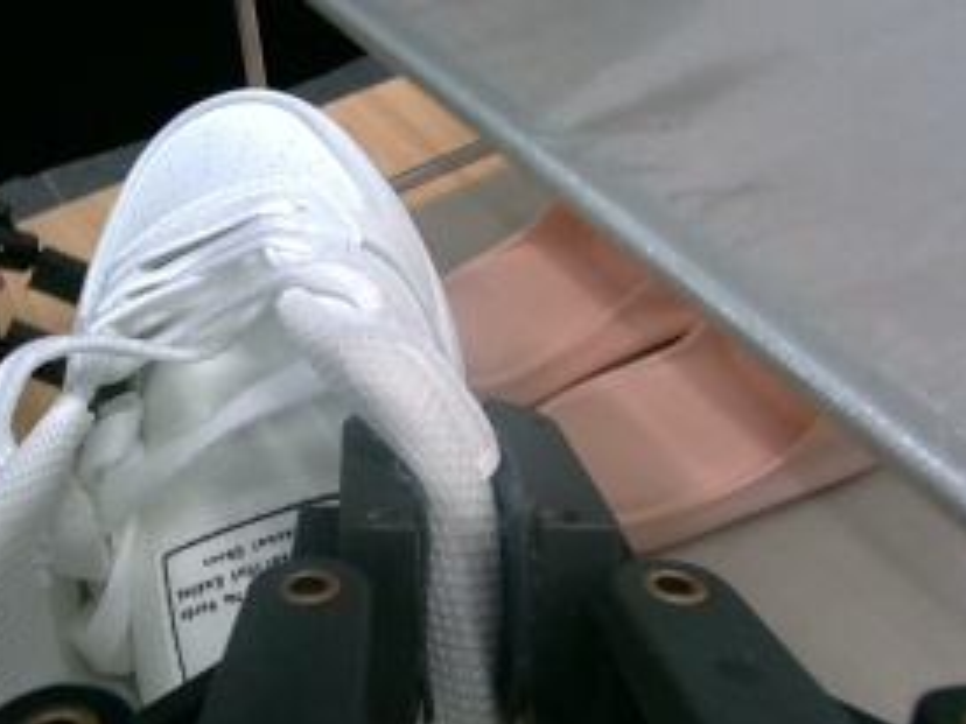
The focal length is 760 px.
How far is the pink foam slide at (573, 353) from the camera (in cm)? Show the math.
Physical span ~ 19.7 cm
Endpoints: (466, 264), (763, 509)
Apparent span = sqrt((763 - 466)**2 + (509 - 264)**2) = 385 px
Depth = focal length * physical span / apparent span = 760 * 19.7 / 385 = 38.9 cm
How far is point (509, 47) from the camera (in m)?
0.271
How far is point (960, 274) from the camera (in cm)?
20.6
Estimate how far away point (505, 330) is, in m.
0.401
